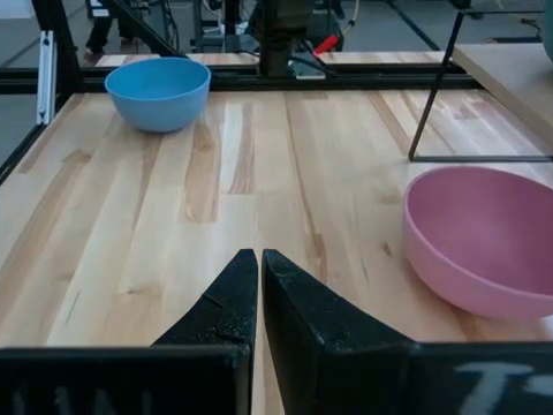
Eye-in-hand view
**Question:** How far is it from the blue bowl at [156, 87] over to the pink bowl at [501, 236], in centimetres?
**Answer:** 49.2 cm.

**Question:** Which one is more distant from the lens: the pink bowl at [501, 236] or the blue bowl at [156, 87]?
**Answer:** The blue bowl.

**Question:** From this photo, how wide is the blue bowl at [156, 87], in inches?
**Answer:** 5.1 in.

